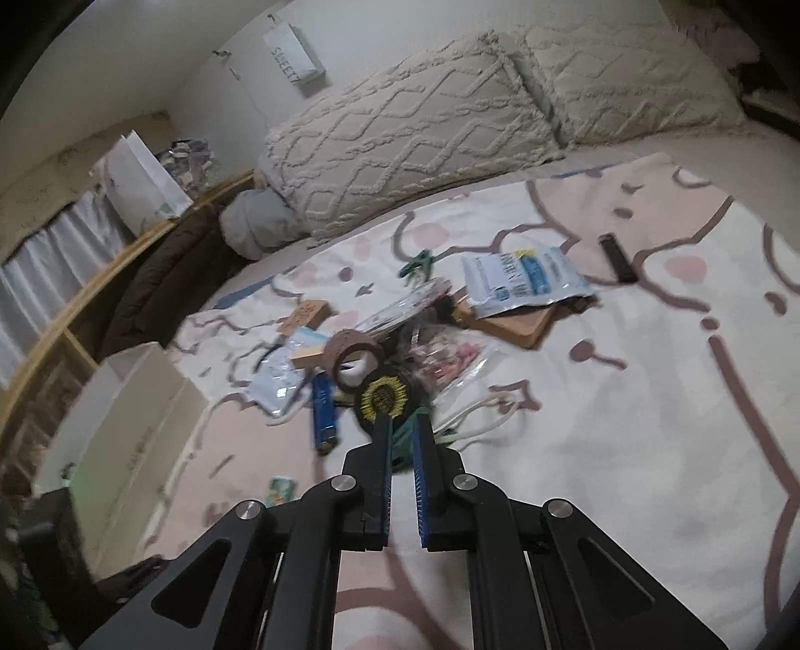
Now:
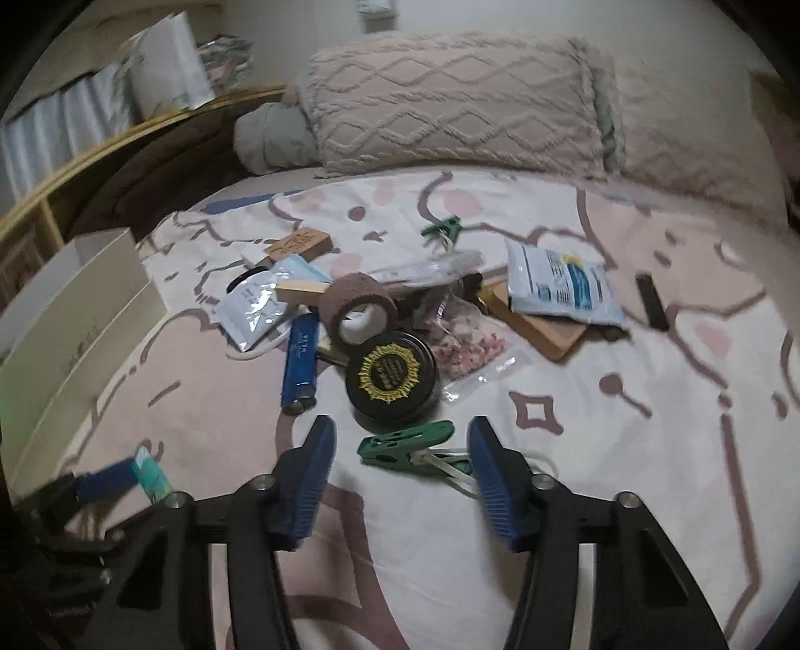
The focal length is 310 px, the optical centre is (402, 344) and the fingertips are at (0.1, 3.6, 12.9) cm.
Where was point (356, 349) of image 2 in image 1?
[358, 389]
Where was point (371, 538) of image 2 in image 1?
[396, 531]
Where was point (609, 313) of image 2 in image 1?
[569, 288]
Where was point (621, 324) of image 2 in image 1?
[583, 293]
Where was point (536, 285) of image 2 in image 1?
[493, 289]
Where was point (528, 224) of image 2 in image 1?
[490, 232]
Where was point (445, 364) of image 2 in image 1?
[431, 380]
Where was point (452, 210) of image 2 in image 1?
[423, 245]
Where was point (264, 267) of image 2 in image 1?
[280, 344]
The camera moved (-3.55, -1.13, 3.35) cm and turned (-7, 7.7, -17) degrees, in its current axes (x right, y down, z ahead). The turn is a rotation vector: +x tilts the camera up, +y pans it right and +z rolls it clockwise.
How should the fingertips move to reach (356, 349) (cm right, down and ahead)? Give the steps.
Same point in image 1: (358, 389)
Lens distortion: small
With the camera's turn undone = (358, 389) rotated by (7, -7.7, 17) degrees = (309, 331)
Shift in x = 309 − 356 = -47 px
Pixels from centre = 309 − 402 = -93 px
Depth = (focal length × move right − pixels from centre × move ahead) ÷ shift = (310 × (-3.55) − (-93) × 3.35) ÷ (-47) = (-1100.5 − (-311.55)) ÷ (-47) = -788.95 ÷ (-47) = 16.8 cm
Right of the camera = (x − centre x) × depth ÷ focal length = (356 − 402) × 16.8 ÷ 310 = -2.5 cm
Down from the camera = (y − centre y) × depth ÷ focal length = (349 − 344) × 16.8 ÷ 310 = 0.3 cm
From the fingertips = (right, down, depth) − fingertips = (-2.5, 0.3, 16.8) − (0.1, 3.6, 12.9) = (-2.6, -3.3, 3.9) cm
Between the fingers? no
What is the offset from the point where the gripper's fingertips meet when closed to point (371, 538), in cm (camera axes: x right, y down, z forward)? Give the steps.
Same point in image 1: (396, 531)
Lens distortion: large, but it mostly cancels out here
With the camera's turn undone = (396, 531) rotated by (7, -7.7, 17) degrees = (309, 471)
Shift in y = 471 − 538 = -67 px
Pixels from centre = 471 − 344 = 127 px
Depth = (focal length × move down − pixels from centre × move ahead) ÷ shift = (310 × (-1.13) − 127 × 3.35) ÷ (-67) = (-350.3 − 425.45) ÷ (-67) = -775.75 ÷ (-67) = 11.6 cm
Right of the camera ≈ -1.4 cm
Down from the camera ≈ 8.5 cm
From the fingertips = (right, down, depth) − fingertips = (-1.4, 8.5, 11.6) − (0.1, 3.6, 12.9) = (-1.5, 4.9, -1.3) cm
Between the fingers? no
